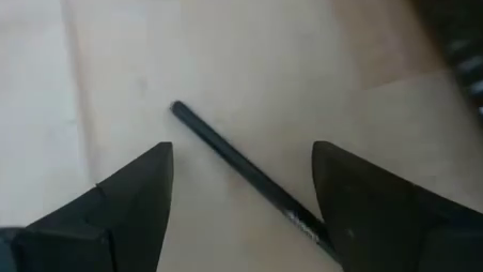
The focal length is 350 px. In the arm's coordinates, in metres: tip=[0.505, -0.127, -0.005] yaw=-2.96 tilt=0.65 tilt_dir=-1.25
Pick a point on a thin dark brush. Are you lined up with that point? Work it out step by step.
Thin dark brush: at (246, 169)
Going straight down, the gripper lands at: (248, 158)
Gap right in the image ≈ -0.001 m
Gap up in the image ≈ -0.004 m
Image right, in the arm's axes = (cos(yaw), sin(yaw)) = (cos(-2.96), sin(-2.96)) = (-0.984, -0.181)
Image up, in the arm's axes = (-sin(yaw), cos(yaw)) = (0.181, -0.984)
Move = gap right · image right + gap up · image up = -0.001 · (-0.984, -0.181) + (-0.004) · (0.181, -0.984) = (0.000, 0.004) m
New position = tip + move = (0.505, -0.127) + (0.000, 0.004) = (0.505, -0.123) m
Distance to move = √(0.000² + 0.004²) = 0.004 m
Lined up (within 0.02 m)? 0.004 < 0.02, so yes
